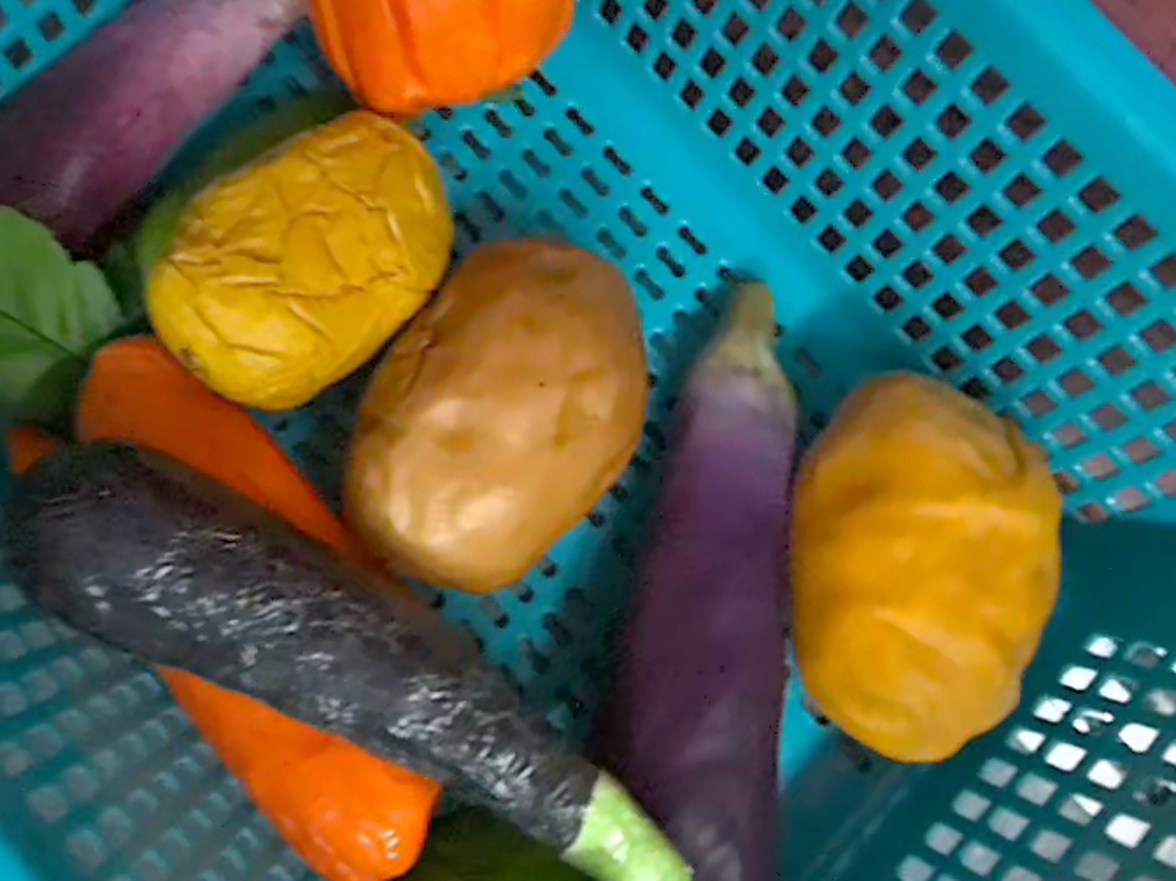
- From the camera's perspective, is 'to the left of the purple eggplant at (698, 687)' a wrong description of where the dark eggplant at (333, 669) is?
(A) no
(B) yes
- (A) no
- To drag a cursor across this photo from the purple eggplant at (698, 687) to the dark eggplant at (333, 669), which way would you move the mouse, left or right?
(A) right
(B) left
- (B) left
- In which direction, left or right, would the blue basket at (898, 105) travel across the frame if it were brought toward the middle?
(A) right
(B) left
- (B) left
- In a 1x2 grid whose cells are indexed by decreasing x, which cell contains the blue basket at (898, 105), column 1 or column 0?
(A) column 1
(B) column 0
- (B) column 0
